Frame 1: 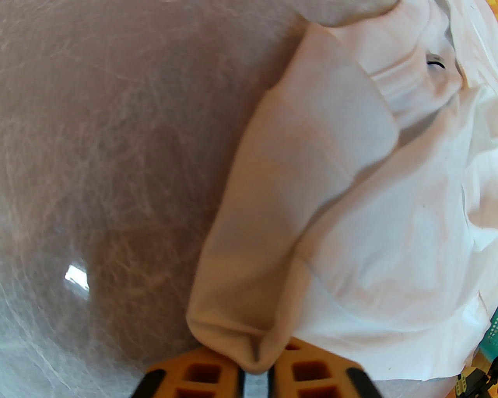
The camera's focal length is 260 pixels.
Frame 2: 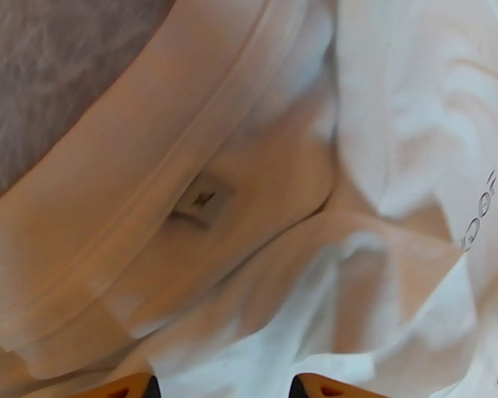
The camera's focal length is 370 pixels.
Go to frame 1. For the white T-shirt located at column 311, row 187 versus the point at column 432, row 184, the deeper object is the point at column 432, row 184.
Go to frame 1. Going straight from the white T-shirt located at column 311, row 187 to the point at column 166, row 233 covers 4.6 cm.
